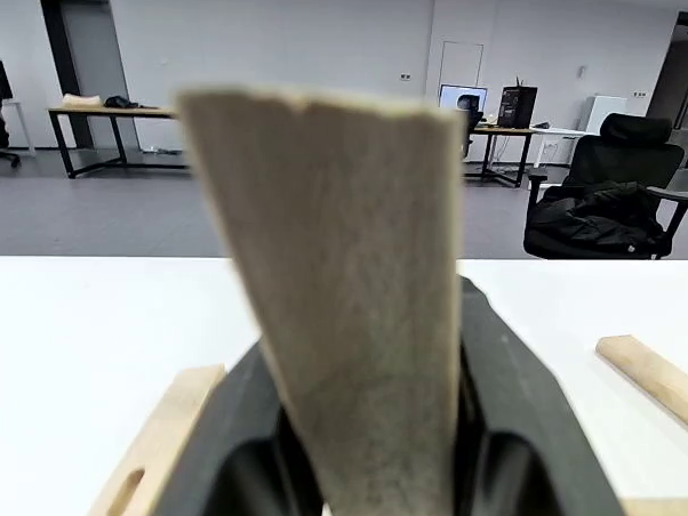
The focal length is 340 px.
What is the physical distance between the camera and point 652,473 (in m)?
0.215

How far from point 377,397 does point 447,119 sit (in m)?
0.041

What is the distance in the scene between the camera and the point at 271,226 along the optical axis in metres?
0.045

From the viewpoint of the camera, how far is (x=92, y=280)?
0.438m

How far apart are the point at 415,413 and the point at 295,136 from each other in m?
0.045

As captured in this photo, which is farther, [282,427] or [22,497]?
[22,497]

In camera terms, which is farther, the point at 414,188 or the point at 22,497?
the point at 22,497

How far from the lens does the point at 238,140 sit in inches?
1.65

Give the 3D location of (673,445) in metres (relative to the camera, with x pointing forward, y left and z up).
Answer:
(0.232, -0.242, -0.138)

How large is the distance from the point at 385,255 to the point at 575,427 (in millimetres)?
39

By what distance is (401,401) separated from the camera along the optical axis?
5.4cm

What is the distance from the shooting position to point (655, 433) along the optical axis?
0.241m

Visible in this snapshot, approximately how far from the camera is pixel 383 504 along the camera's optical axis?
61mm

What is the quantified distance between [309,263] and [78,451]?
296mm

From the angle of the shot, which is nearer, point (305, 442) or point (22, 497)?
point (305, 442)

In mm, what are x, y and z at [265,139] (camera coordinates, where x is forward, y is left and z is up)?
(42, 9, 14)

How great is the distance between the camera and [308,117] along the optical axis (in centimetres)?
4.0

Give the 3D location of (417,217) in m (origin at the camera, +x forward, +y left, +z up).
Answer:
(0.044, -0.009, 0.005)

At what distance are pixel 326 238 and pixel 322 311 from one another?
0.036ft

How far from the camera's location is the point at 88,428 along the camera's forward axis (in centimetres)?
25.9
